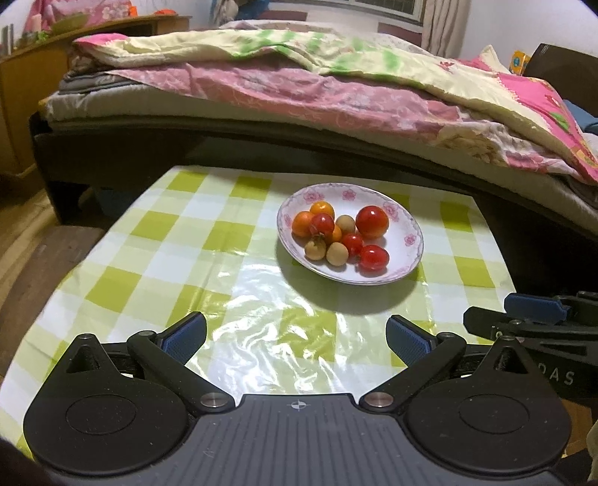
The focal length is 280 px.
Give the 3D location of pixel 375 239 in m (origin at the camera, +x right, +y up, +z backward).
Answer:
(0.098, 0.017, -0.351)

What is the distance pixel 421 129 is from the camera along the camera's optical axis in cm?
34.1

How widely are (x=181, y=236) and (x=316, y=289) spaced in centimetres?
18.1

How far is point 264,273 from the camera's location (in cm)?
30.8

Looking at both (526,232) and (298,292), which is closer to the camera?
(298,292)

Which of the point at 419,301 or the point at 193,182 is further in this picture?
the point at 193,182

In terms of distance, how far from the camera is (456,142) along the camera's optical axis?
1.156 ft

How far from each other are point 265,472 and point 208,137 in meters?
0.475

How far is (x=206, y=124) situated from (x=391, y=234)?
35.1cm

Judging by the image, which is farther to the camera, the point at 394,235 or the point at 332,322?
the point at 394,235

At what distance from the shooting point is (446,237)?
0.377m

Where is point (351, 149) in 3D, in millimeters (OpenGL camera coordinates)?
(84, 167, -424)

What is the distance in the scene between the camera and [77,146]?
18.70 inches

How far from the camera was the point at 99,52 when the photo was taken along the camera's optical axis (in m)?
0.392

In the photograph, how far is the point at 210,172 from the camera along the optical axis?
0.440 m

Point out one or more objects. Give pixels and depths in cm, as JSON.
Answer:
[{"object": "big red fruit", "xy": [372, 222], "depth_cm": 33.1}, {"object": "flowered plate", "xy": [407, 239], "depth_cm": 33.6}]

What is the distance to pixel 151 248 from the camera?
1.026ft

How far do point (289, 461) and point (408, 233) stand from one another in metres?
0.338
